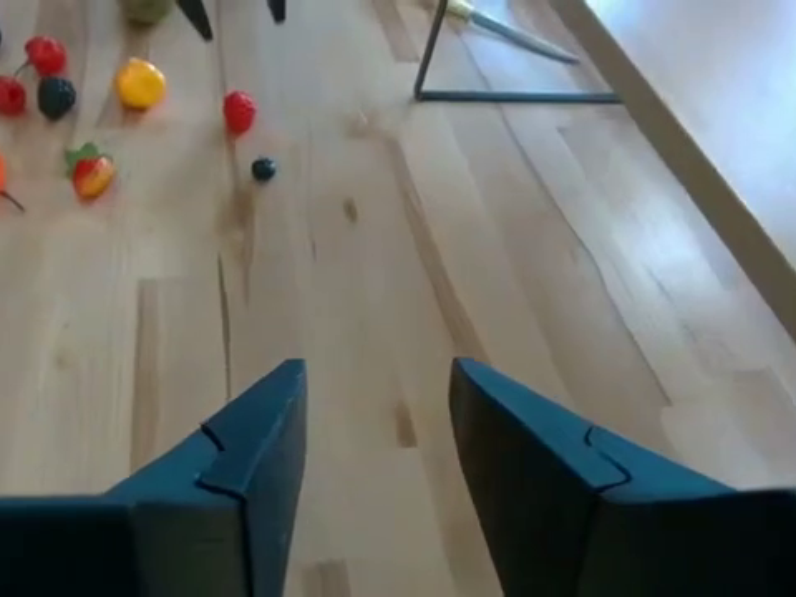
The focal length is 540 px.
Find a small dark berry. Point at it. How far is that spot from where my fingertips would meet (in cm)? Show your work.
Where the fingertips would meet: at (389, 387), depth ≈ 10.9 cm
Small dark berry: at (55, 93), depth ≈ 35.0 cm
Forward = object depth − fingertip depth = 35.0 − 10.9 = 24.1 cm
Right of the fingertips ≈ -19.4 cm
Down from the fingertips ≈ -15.0 cm
Distance = √(forward² + right² + down²) = √(24.1² + (-19.4)² + (-15.0)²) = 34.4 cm
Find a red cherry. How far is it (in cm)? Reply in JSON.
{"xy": [4, 92], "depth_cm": 34.6}
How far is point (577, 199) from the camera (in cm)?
37.3
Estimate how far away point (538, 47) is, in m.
0.48
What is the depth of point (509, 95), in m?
0.43
